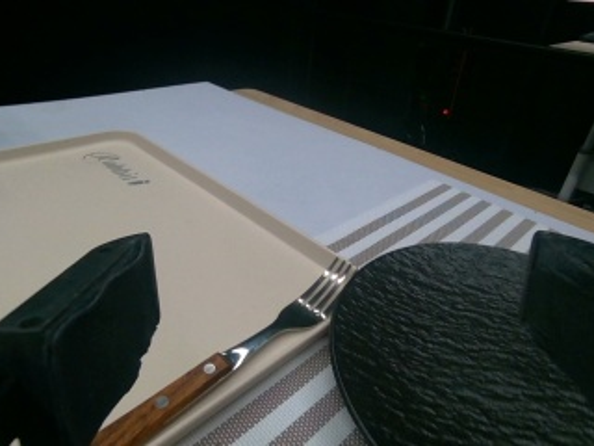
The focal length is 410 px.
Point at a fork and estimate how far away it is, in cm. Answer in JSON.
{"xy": [320, 301], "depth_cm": 26.2}
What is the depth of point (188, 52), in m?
0.918
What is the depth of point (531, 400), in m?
0.205
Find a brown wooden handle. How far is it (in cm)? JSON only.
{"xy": [149, 420], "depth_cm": 18.2}
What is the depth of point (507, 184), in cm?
47.6
